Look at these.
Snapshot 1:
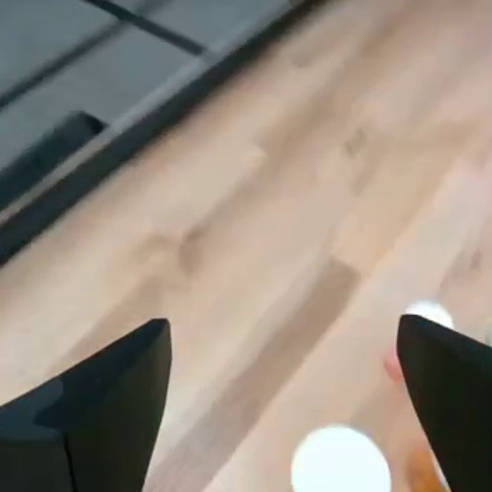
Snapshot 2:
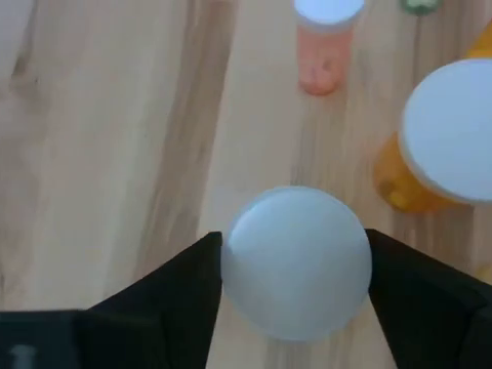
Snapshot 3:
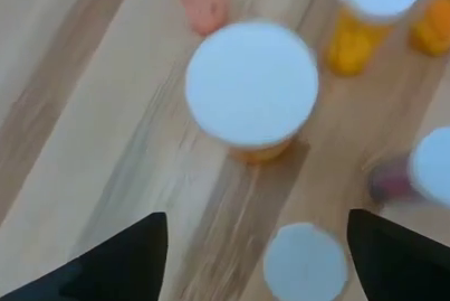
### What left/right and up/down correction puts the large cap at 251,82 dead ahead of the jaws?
0.0cm left and 3.9cm up

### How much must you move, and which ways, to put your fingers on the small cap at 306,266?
1.7cm right, 1.6cm down and 0.3cm forward

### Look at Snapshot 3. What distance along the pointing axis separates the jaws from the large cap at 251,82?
Roughly 2.9cm

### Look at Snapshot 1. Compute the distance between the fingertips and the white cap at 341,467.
Roughly 13.4cm

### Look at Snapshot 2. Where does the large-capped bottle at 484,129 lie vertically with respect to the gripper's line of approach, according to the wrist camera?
3.8cm up

